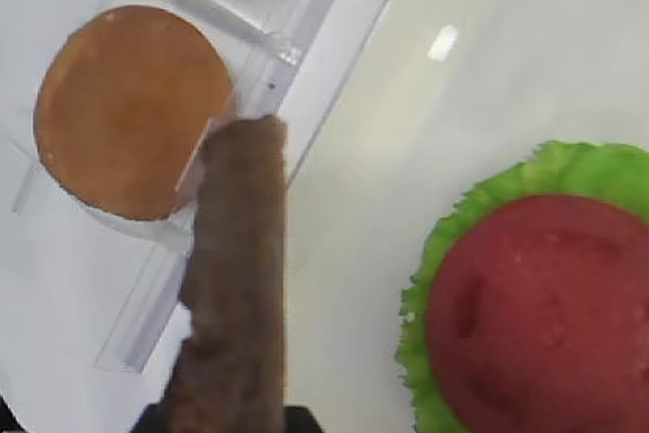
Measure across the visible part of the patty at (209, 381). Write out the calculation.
Actual size ≈ 1.6 cm
Endpoints: (169, 381), (283, 381)
Size in pixels = 283 − 169 = 114 px
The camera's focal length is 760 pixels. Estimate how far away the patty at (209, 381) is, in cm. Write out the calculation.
Distance from the camera = focal length × actual size / size in pixels = 760 × 1.6 / 114 = 10.7 cm
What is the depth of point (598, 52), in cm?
26.2
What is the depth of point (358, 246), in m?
0.319
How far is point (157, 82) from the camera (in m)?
0.335
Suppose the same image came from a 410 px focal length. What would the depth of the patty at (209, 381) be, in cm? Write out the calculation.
Distance from the camera = focal length × actual size / size in pixels = 410 × 1.6 / 114 = 5.8 cm
